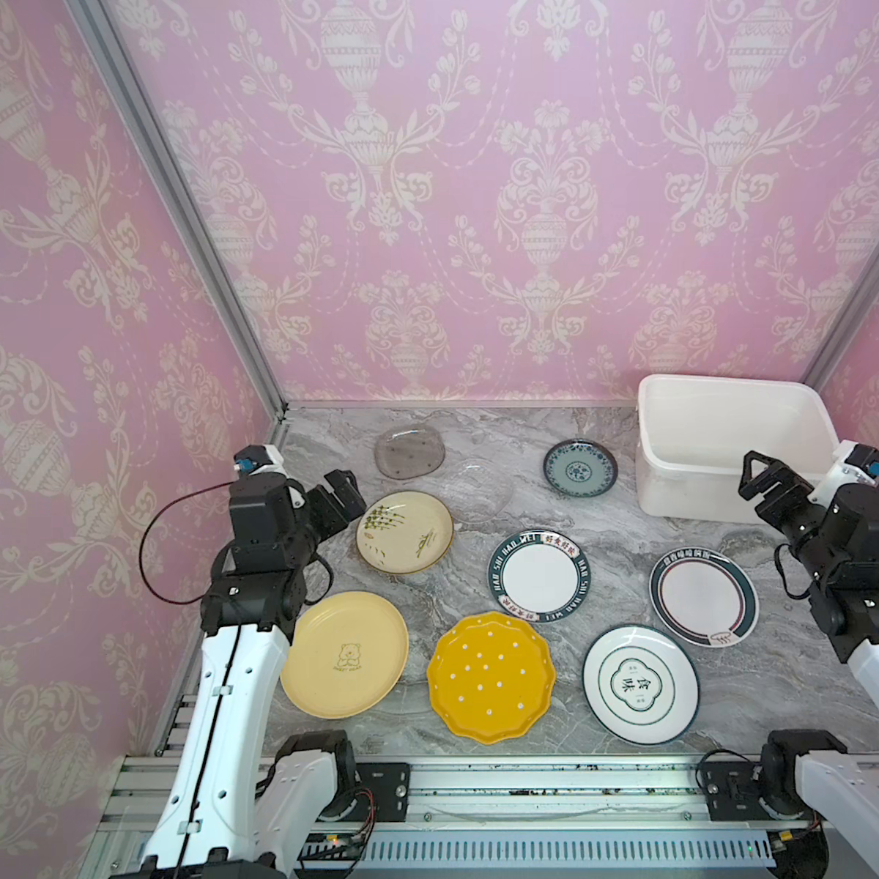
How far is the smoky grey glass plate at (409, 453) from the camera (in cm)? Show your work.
Opposite edges: (374, 453), (444, 453)
Real size ≈ 14.6 cm
Apparent size = 444 - 374 = 70 px
Focal length ≈ 540 px
Distance = focal length × real size / apparent size = 540 × 14.6 / 70 = 112.6 cm
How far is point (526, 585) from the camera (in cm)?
94.6
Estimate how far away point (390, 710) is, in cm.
82.7
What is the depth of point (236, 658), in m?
0.477
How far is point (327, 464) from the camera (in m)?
1.137
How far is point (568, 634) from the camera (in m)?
0.902
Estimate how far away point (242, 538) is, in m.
0.550
